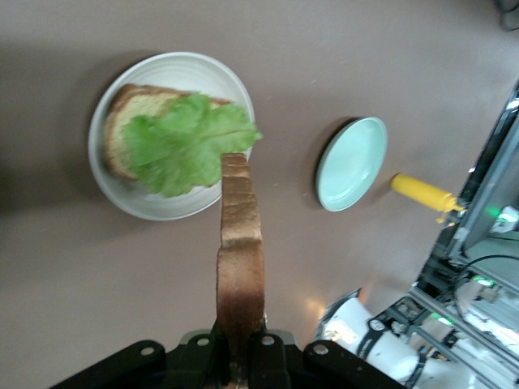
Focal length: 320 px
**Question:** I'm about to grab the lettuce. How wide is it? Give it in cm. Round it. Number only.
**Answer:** 11

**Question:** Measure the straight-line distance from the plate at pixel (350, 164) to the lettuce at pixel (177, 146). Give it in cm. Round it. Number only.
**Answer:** 41

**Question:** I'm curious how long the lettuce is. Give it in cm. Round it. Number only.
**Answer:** 16

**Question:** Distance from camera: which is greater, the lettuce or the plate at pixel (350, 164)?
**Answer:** plate

